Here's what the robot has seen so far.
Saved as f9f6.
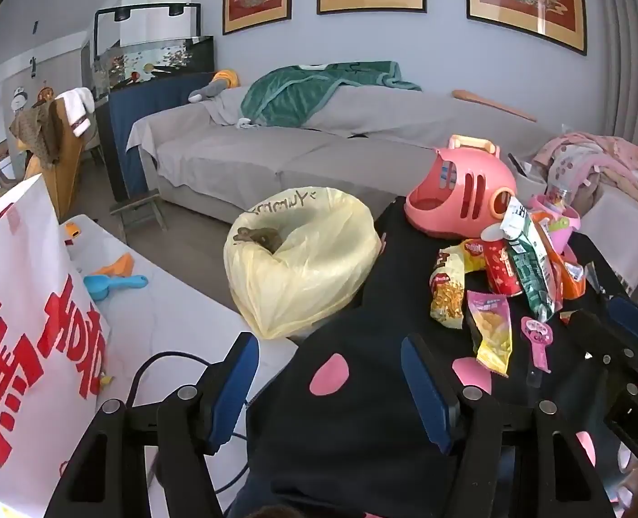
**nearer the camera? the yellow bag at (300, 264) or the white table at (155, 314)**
yellow bag

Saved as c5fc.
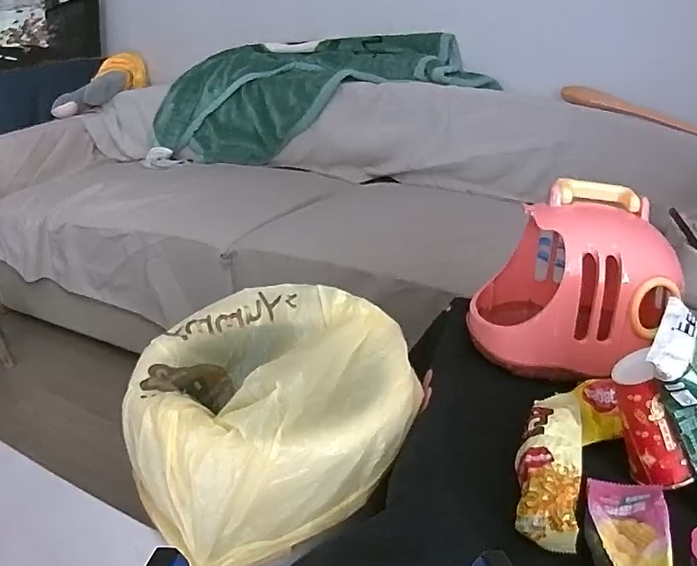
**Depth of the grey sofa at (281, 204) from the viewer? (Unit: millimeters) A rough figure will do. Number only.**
1249

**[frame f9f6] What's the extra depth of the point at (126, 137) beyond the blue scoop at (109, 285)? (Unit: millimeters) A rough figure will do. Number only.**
958

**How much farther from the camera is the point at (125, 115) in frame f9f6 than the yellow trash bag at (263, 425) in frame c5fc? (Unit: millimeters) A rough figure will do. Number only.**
1008

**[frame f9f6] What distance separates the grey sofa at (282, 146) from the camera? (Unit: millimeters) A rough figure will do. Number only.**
1191

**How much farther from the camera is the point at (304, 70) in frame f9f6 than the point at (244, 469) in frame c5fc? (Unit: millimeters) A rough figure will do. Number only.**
1110

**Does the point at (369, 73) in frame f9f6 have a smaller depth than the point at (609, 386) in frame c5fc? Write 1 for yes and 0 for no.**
0

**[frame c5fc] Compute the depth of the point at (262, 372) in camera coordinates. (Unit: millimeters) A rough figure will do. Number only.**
373

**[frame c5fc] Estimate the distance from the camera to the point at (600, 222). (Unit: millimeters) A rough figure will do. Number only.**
442

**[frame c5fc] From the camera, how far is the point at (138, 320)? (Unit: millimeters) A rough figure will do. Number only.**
1278

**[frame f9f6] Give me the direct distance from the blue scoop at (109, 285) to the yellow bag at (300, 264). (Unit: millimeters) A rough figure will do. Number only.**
438

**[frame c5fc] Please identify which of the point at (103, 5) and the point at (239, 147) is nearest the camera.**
point at (239, 147)

